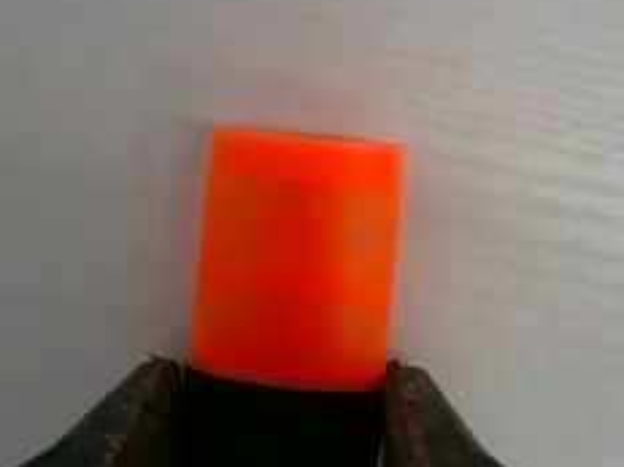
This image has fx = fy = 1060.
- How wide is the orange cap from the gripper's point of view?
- 2.5 centimeters.
